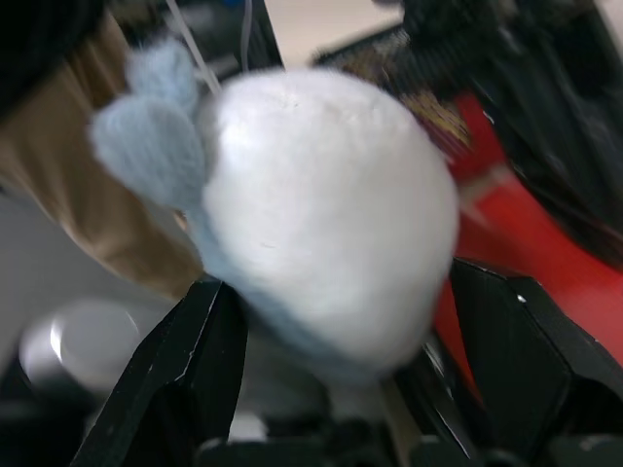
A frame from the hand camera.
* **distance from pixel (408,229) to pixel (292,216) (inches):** 0.9
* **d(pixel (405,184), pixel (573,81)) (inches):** 1.9
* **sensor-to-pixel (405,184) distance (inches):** 3.1
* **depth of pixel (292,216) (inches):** 2.8
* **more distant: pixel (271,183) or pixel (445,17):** pixel (445,17)
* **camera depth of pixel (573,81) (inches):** 3.5
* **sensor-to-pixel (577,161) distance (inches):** 3.5
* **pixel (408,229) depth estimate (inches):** 3.0
